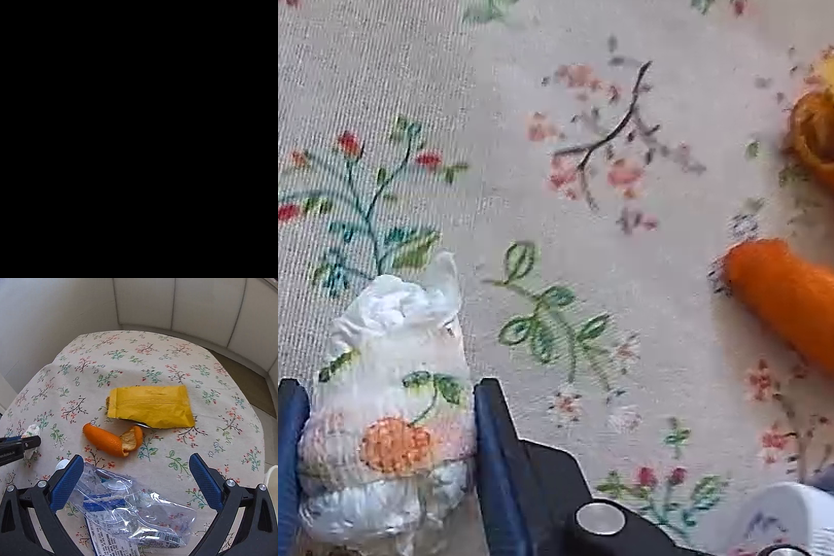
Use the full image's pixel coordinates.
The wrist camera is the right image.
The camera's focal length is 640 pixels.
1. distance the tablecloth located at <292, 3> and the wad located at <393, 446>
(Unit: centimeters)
roughly 11.7 cm
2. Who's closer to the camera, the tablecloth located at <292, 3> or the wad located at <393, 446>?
the wad
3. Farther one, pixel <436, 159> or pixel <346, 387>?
pixel <436, 159>
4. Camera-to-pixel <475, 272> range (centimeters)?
roughly 14.7 cm
